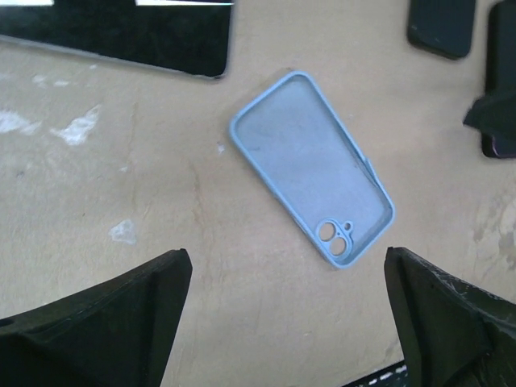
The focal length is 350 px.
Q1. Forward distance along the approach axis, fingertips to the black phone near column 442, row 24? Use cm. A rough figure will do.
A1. It's 23 cm.

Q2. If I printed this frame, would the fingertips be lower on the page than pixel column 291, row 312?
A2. No.

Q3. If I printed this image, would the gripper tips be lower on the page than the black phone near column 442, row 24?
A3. Yes.

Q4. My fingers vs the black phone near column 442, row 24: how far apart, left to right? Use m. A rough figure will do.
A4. That's 0.13 m right.

